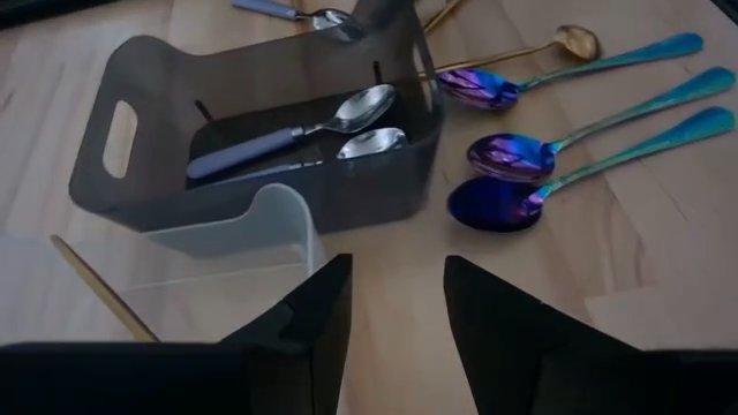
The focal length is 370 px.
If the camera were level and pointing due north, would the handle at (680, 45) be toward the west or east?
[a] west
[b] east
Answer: [b] east
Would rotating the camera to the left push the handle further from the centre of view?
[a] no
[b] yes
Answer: [b] yes
